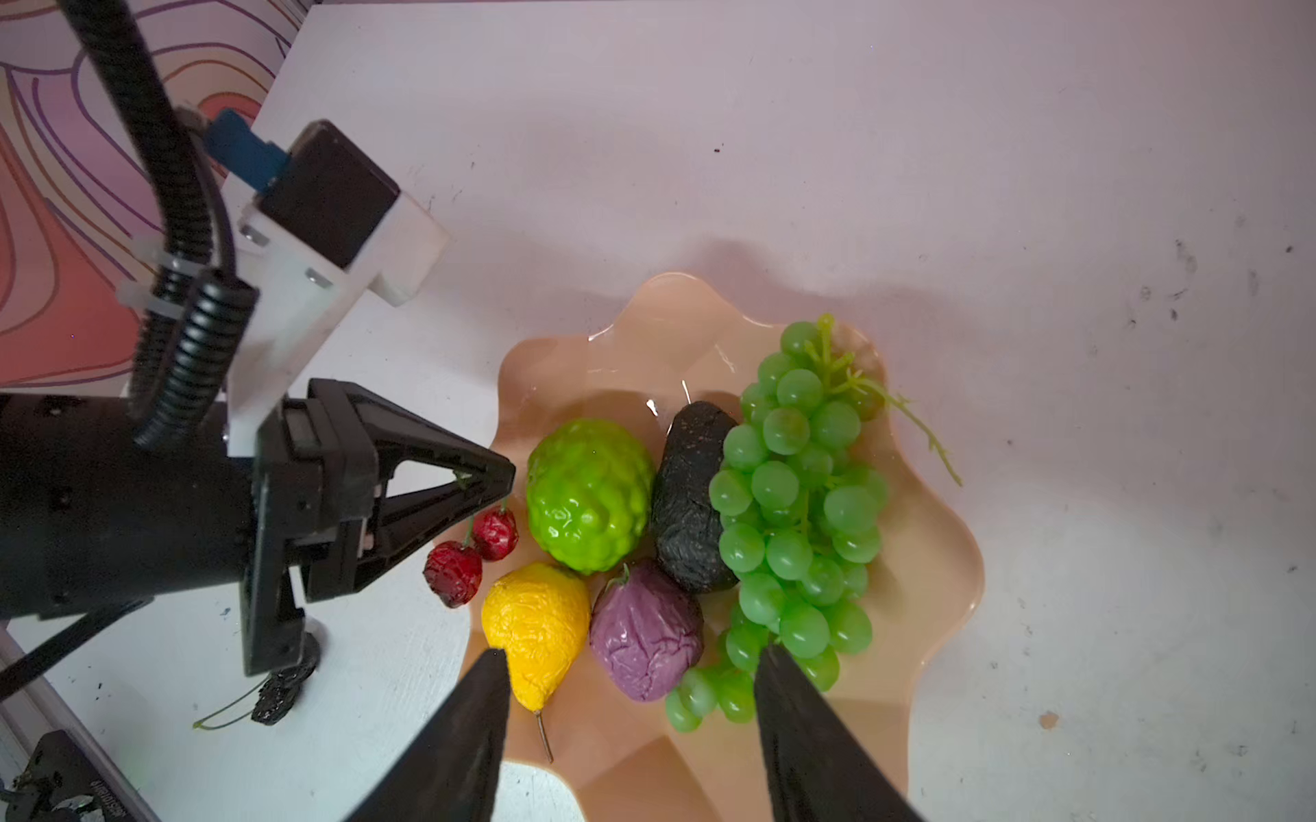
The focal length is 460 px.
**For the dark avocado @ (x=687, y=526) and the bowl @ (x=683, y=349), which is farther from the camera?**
The bowl.

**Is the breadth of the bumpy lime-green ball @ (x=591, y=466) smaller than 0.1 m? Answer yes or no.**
Yes.

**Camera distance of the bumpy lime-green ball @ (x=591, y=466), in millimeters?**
221 mm.

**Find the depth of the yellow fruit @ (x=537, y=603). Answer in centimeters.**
21.5 cm.

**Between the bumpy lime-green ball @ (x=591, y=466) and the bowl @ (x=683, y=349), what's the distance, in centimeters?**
8.7 cm.

